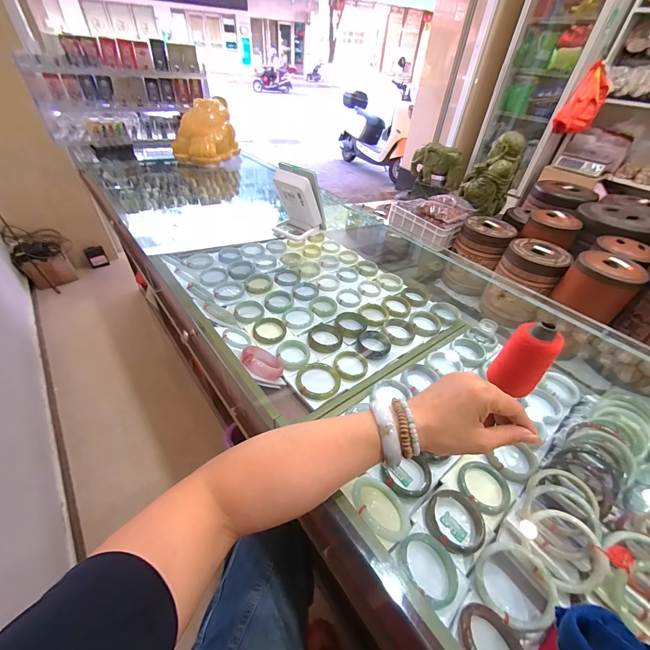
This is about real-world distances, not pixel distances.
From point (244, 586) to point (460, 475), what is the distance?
39.6cm

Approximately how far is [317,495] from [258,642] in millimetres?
332

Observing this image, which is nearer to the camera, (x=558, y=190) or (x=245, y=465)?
(x=245, y=465)

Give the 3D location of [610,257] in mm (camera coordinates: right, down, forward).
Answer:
(1203, -285, 1262)

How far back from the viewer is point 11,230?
1674mm

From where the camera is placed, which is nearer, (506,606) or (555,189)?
(506,606)

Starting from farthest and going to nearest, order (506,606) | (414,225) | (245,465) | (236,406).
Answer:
(414,225), (236,406), (506,606), (245,465)

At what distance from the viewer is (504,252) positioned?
156.7 cm

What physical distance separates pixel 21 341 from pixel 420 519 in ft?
5.416

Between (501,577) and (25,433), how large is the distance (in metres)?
1.307

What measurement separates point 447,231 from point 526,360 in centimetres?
159.3

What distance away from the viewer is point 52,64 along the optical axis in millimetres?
1146

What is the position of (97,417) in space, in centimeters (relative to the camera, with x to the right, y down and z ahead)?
(-98.6, 40.3, 130.0)

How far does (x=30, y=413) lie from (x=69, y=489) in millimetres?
295

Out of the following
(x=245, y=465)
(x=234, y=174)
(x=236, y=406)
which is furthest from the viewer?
(x=234, y=174)

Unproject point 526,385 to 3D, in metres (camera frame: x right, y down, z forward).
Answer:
(0.273, 0.082, 0.406)

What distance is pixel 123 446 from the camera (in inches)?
51.09

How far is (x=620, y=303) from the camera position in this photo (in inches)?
48.83

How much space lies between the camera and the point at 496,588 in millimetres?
341

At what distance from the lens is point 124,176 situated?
117.9cm

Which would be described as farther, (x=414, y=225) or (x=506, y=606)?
(x=414, y=225)

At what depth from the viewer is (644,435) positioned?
42.6cm

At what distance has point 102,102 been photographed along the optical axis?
1303 mm
